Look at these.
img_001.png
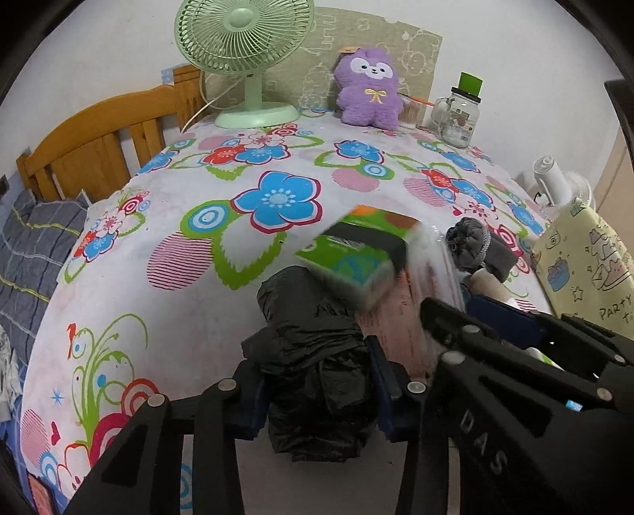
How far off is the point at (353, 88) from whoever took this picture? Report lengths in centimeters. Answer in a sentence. The point at (353, 88) sits about 36.5 cm away.
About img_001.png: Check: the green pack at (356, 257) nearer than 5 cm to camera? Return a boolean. False
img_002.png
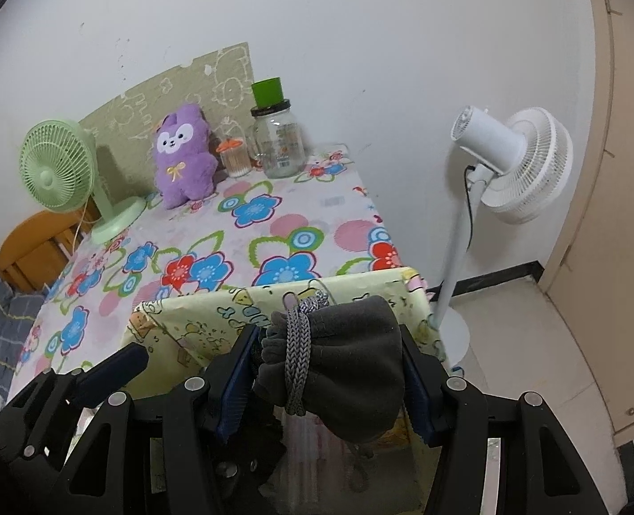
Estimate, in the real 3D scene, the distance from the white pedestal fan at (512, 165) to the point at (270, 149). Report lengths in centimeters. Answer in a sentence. My estimate is 48.7 cm.
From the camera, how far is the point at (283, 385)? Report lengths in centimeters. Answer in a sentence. The depth is 8.2 cm.
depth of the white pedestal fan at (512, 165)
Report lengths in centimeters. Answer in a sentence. I'd say 43.9 cm.
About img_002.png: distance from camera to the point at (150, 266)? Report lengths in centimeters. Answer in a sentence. I'd say 37.0 cm.
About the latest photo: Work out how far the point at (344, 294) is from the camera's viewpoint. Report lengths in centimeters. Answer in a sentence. That's 15.7 cm.
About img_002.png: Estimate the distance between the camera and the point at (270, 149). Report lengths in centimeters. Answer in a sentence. The camera is 45.3 cm from the point at (270, 149).
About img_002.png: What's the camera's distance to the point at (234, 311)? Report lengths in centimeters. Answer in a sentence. It's roughly 16.4 cm from the lens.
